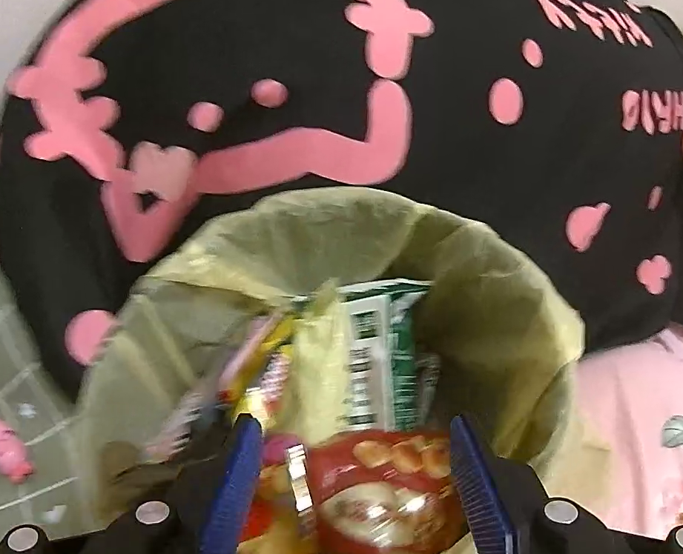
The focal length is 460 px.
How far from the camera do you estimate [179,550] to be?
6.6 cm

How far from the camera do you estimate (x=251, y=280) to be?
249 millimetres

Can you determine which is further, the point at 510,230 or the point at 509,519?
the point at 510,230

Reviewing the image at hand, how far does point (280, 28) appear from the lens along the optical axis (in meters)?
0.27

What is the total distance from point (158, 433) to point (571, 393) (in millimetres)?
180

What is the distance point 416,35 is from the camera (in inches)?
11.85

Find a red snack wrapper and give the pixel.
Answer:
(377, 502)

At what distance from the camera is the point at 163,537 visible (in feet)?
0.22

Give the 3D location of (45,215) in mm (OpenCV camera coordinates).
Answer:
(-192, -43, 252)

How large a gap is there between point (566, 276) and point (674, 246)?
0.33 m

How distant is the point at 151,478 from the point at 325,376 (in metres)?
0.09

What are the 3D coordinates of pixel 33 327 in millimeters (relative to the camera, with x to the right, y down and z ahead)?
(-201, 29, 250)

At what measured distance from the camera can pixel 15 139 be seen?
0.802 ft

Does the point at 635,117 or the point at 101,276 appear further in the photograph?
the point at 635,117

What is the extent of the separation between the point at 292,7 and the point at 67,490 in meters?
0.35

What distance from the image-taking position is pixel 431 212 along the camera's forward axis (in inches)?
8.67

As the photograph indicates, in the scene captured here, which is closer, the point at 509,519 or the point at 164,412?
the point at 509,519

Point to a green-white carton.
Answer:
(385, 361)

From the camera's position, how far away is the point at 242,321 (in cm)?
25.2
